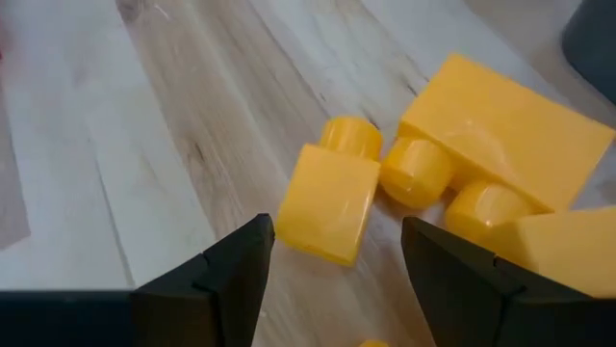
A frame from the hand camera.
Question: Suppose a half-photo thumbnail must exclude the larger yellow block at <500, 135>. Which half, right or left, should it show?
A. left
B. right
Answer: A. left

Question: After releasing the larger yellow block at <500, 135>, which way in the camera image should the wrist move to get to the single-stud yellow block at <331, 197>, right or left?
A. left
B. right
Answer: A. left

